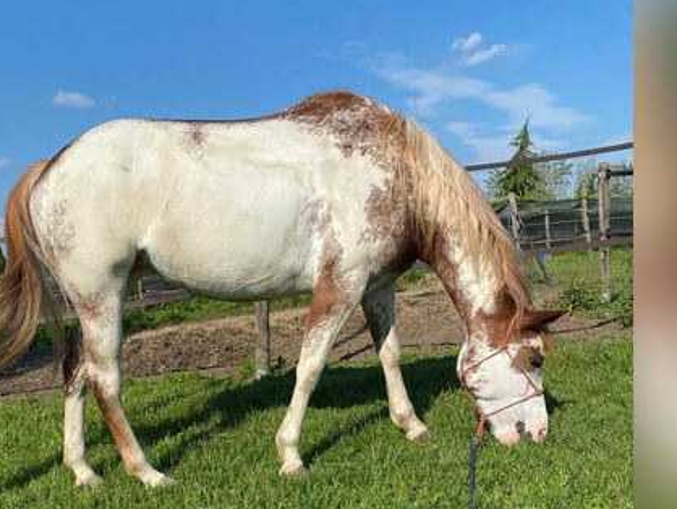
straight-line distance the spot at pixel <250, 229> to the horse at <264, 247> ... 0.1 metres
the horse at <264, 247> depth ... 3.3 metres
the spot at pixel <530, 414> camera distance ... 3.4 metres
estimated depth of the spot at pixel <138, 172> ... 3.2 metres
